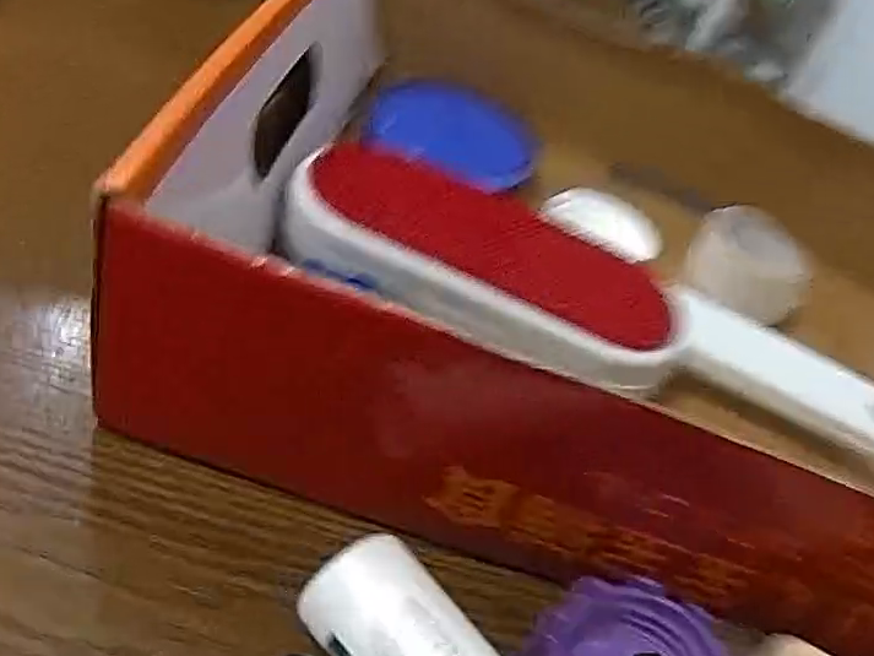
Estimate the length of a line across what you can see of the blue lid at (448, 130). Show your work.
Real size: about 6.6 cm
Edges: (370, 102), (535, 162)
Size in pixels = sqrt((535 - 370)^2 + (162 - 102)^2) = 176 px
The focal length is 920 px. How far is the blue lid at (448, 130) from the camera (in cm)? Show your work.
Depth = focal length * real size / size in pixels = 920 * 6.6 / 176 = 34.5 cm
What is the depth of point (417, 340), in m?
0.176
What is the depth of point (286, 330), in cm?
17.9
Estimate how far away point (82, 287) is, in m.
0.244
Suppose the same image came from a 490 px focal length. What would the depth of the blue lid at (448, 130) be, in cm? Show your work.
Depth = focal length * real size / size in pixels = 490 * 6.6 / 176 = 18.4 cm
